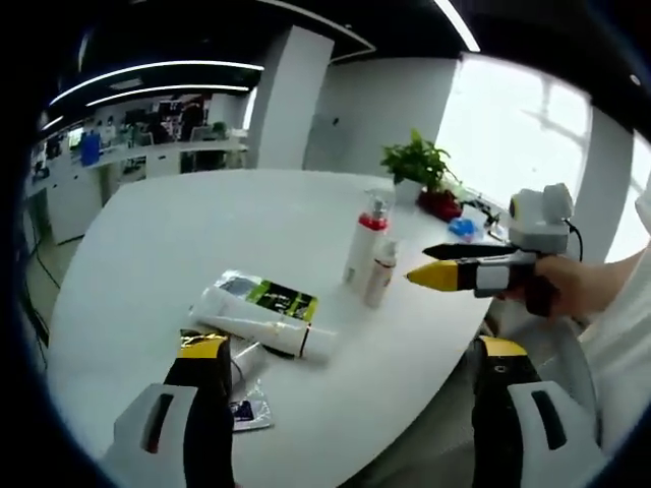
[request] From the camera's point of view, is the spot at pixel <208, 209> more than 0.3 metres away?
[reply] yes
